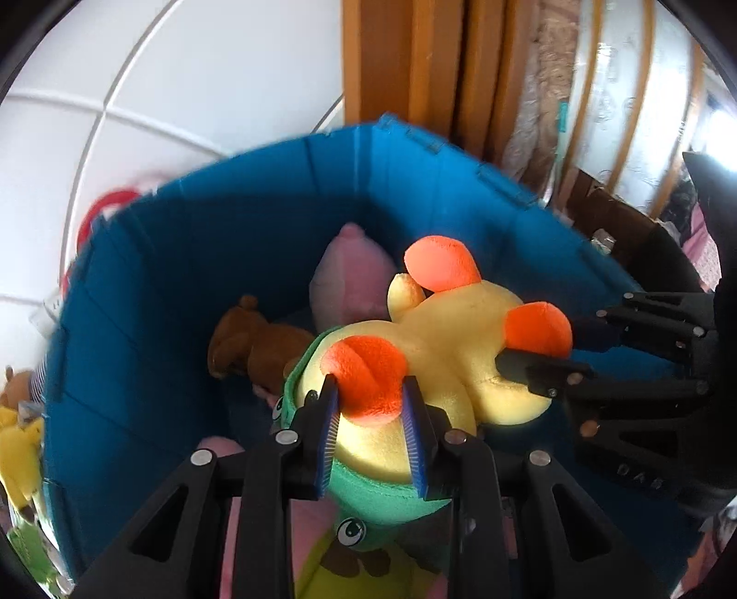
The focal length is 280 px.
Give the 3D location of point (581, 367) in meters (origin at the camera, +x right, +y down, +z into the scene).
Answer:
(0.093, 0.024, 0.096)

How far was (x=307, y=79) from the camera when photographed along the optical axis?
0.40 meters

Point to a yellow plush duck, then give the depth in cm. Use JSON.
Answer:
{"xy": [442, 341], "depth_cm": 14.8}

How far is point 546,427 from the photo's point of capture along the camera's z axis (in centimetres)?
22.9

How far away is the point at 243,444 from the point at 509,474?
1.281 ft

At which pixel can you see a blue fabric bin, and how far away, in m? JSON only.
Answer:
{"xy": [161, 277], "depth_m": 0.310}

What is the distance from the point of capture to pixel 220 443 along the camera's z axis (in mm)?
231

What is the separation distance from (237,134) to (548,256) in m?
0.54

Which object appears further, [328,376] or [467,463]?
[328,376]

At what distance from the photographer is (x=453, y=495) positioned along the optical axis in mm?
64

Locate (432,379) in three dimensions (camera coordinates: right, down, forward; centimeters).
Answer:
(3.1, 3.2, 13.0)

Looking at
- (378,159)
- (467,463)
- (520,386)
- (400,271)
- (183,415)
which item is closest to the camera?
(467,463)

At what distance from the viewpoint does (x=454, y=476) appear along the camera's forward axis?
0.07m

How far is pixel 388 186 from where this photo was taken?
36.0 cm

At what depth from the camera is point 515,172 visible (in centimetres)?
73.1

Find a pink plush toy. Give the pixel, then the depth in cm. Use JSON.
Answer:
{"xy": [350, 277], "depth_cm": 35.5}

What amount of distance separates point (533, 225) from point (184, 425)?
39.0 cm

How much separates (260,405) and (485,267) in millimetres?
360

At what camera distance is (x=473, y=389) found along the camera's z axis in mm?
136

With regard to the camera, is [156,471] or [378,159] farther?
[378,159]

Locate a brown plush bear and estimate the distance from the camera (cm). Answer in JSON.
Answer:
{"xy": [249, 341], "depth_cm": 35.0}
